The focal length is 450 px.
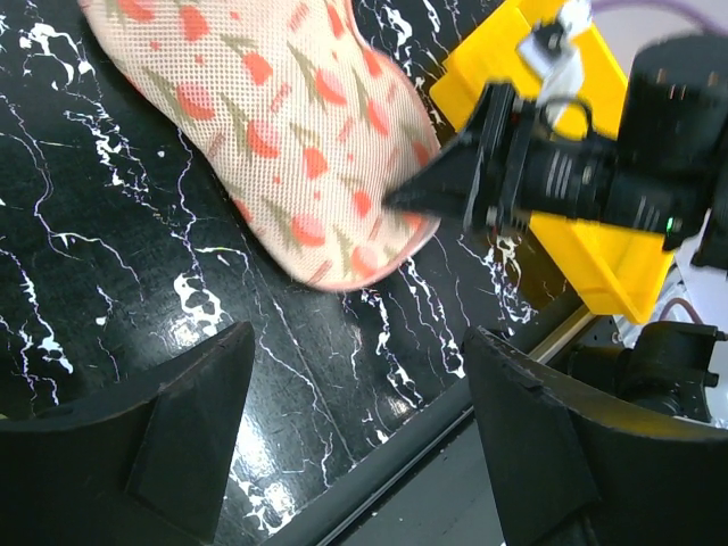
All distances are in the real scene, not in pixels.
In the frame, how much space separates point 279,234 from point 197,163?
8.4 cm

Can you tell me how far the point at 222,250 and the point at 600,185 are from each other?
272 mm

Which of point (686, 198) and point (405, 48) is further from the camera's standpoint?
point (405, 48)

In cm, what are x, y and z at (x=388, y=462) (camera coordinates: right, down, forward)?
(2.0, 16.1, 38.5)

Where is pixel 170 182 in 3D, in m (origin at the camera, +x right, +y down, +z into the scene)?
(-0.143, -0.069, 0.322)

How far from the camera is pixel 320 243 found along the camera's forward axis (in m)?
0.339

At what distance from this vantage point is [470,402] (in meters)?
0.442

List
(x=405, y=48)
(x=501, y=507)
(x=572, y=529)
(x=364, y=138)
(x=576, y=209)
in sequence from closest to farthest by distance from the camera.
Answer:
(x=572, y=529)
(x=501, y=507)
(x=576, y=209)
(x=364, y=138)
(x=405, y=48)

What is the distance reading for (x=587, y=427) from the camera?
0.069 m

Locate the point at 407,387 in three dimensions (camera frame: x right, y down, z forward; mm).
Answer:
(38, 100, 404)

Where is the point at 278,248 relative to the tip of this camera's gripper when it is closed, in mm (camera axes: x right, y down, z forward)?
(-64, -41, 186)

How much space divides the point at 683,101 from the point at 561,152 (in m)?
0.078

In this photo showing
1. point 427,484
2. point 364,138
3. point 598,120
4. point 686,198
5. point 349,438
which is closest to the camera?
point 686,198

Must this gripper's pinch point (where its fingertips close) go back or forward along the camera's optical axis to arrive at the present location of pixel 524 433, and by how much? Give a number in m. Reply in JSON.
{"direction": "back", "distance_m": 0.055}

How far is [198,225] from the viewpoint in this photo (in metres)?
0.329

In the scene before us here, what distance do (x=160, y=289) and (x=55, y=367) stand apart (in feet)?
0.257

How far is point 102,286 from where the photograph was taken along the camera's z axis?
29.3 cm

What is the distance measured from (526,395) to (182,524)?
3.05 inches

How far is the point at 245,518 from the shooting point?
1.047 feet

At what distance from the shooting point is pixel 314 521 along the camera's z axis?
345 millimetres

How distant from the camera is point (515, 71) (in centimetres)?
52.3

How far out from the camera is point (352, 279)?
0.358 m

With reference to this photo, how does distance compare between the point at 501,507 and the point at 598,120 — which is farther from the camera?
the point at 598,120

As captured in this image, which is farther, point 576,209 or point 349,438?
point 349,438

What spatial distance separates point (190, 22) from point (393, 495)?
15.38 inches

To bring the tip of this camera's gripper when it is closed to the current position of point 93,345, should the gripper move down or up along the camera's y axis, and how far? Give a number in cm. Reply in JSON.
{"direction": "down", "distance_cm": 2.5}

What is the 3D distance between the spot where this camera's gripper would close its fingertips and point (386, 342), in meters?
0.254
